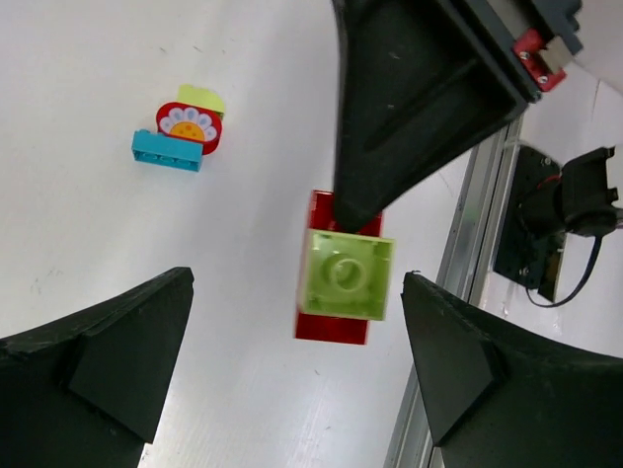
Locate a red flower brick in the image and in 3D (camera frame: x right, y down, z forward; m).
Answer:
(190, 124), at (-0.120, -0.108, 0.383)

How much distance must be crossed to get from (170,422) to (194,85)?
1.134ft

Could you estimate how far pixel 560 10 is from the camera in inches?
4.30

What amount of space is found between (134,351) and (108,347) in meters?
0.01

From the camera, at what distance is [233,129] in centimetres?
43.0

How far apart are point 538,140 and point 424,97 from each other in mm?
530

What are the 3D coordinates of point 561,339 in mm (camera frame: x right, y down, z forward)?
(344, 145, 528)

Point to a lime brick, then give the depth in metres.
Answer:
(200, 97), 0.392 metres

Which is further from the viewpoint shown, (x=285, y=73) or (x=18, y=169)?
(x=285, y=73)

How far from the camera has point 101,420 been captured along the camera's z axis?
0.09 m

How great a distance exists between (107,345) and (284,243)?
1.109ft

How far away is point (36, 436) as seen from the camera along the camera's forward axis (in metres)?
0.07

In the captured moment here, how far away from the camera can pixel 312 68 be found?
18.79 inches

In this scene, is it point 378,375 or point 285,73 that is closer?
point 378,375

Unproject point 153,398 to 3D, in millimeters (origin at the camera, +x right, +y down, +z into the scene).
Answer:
(-47, 49, 115)

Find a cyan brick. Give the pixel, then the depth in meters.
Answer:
(168, 152), 0.371 meters

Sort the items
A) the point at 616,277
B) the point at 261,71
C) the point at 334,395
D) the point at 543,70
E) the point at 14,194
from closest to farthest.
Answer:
the point at 543,70, the point at 14,194, the point at 334,395, the point at 261,71, the point at 616,277

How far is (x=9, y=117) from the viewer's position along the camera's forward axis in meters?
0.36

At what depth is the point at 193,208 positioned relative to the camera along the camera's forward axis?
40.1 centimetres

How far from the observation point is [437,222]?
0.50m
